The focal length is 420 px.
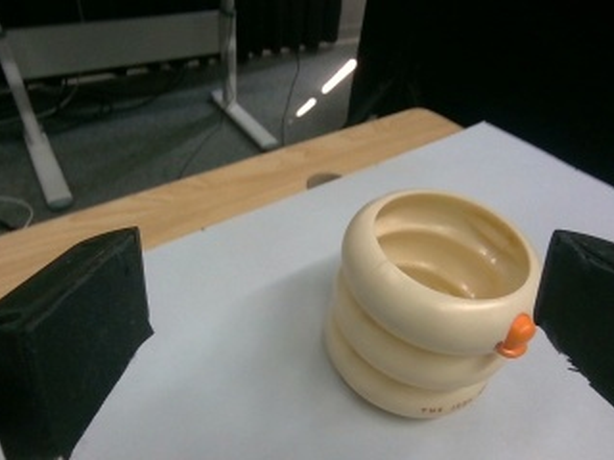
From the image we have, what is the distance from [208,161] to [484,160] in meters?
1.224

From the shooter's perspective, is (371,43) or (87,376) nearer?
(87,376)

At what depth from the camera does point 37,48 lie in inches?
52.04

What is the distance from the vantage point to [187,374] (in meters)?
0.245

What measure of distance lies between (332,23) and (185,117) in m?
1.320

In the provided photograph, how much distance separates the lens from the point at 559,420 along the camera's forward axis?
0.249m

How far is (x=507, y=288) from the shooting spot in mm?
219

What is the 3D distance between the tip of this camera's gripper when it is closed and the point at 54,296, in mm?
69

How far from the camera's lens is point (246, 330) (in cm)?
27.2

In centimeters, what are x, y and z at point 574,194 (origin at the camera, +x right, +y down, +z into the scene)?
(28.2, -3.7, 44.0)

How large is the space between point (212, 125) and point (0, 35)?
747 mm

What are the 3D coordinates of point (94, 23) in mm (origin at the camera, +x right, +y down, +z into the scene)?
(-709, -690, 1375)

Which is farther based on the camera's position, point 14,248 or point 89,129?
point 89,129

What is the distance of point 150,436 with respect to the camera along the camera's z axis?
0.710ft

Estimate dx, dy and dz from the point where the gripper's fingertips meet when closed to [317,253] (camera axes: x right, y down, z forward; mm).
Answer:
(0, 11, 219)

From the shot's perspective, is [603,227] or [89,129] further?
[89,129]

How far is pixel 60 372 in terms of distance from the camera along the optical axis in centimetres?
6.4

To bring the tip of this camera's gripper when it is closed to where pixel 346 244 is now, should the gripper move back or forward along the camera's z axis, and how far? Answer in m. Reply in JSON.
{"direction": "forward", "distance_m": 0.100}

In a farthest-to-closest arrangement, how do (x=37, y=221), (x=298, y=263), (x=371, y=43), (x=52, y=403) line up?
(x=371, y=43)
(x=37, y=221)
(x=298, y=263)
(x=52, y=403)

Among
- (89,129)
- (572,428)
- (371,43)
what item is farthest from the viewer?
(89,129)

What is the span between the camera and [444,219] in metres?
0.245

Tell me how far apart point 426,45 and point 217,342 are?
1118 mm

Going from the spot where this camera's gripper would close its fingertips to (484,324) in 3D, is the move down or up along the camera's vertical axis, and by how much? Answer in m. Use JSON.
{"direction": "down", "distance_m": 0.033}

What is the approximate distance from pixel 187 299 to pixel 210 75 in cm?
202.8

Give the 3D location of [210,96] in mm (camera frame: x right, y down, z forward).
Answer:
(-449, -616, 1919)

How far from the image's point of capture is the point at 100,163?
146.4cm

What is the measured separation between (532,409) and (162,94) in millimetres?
1964
